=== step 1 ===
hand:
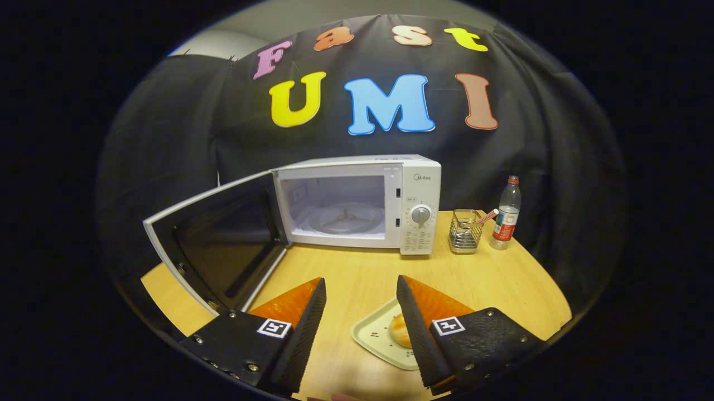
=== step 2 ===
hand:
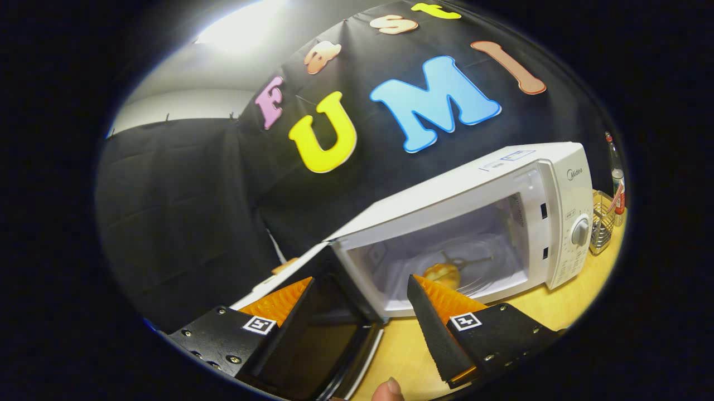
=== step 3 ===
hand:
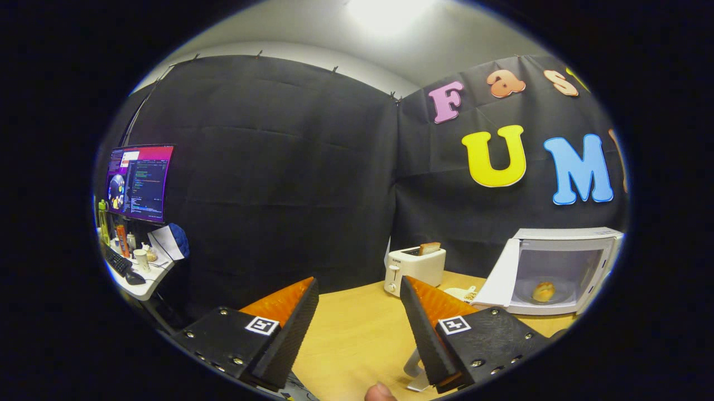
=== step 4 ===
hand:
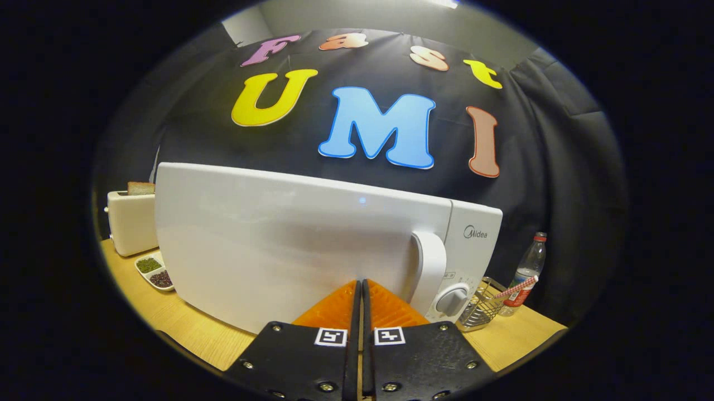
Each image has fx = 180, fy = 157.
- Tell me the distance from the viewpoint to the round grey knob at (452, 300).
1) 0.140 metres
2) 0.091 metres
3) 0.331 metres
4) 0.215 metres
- 1
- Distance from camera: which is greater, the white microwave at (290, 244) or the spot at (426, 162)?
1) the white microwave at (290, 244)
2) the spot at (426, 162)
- 2
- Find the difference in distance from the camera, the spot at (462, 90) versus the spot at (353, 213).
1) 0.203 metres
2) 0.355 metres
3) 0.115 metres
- 2
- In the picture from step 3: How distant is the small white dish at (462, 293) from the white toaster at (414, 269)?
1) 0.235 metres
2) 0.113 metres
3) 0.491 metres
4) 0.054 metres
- 1
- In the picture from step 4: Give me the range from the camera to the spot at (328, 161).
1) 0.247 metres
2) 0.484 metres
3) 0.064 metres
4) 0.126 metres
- 2
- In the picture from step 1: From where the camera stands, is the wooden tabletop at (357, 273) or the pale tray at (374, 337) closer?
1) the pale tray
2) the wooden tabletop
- 1
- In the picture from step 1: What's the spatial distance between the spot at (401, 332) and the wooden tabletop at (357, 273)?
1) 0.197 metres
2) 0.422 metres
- 1
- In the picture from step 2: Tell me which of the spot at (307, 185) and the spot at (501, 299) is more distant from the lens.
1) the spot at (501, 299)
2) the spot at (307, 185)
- 2
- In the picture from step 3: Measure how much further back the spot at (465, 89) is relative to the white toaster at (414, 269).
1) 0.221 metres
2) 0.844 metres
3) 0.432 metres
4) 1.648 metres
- 1
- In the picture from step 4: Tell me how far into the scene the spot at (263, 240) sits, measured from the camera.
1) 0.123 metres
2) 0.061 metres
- 1
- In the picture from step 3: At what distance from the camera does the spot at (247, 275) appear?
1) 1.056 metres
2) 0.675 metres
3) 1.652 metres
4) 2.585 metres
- 2
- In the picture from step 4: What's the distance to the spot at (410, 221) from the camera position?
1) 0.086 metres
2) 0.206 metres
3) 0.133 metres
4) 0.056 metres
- 3
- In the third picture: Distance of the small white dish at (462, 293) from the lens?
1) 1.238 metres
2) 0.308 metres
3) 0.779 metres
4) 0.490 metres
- 4
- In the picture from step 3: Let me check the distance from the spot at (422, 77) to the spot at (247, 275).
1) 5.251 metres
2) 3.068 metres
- 2
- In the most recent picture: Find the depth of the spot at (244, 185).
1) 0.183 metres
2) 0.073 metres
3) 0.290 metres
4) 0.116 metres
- 4
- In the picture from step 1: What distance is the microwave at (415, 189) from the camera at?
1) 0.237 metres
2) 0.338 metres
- 2
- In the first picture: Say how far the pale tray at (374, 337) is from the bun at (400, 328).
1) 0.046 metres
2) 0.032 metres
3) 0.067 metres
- 1
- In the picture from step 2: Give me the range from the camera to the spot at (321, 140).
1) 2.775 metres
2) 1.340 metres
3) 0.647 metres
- 3
